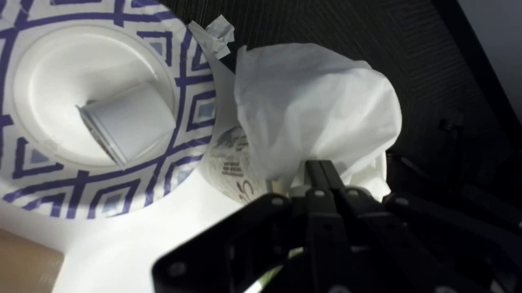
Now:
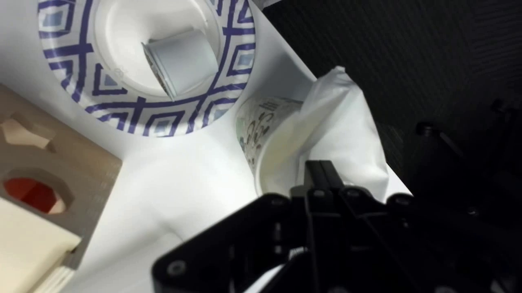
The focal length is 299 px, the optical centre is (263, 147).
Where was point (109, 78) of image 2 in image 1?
[37, 154]
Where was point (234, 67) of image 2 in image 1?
[194, 120]
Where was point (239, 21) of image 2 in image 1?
[193, 69]
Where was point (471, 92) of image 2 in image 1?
[418, 116]
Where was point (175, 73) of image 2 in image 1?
[122, 136]
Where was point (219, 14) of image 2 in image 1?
[169, 65]
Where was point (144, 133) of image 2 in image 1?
[89, 215]
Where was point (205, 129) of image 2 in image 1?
[169, 197]
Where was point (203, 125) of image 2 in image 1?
[165, 193]
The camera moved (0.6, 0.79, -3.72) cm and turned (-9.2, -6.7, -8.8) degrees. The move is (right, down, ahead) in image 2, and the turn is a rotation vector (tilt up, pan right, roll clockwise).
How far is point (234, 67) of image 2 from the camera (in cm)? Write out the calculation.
Match in image 1: (194, 120)
Lens distortion: small
With the camera's turn undone = (194, 120) rotated by (9.2, 6.7, 8.8) degrees = (237, 64)
Disparity in x = 237 − 234 = 3 px, too small to triangulate
Estimated depth ≈ 24.6 cm
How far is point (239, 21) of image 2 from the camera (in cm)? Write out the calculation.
Match in image 1: (193, 69)
Lens distortion: small
With the camera's turn undone = (193, 69) rotated by (9.2, 6.7, 8.8) degrees = (243, 9)
Disparity in y = 9 − 21 = -12 px
Pixels from centre = 9 − 147 = -138 px
Depth = (focal length × move down − pixels from centre × move ahead) ÷ disparity = (299 × 0.79 − (-138) × (-3.72)) ÷ (-12) = (236.21 − 513.36) ÷ (-12) = -277.15 ÷ (-12) = 23.1 cm
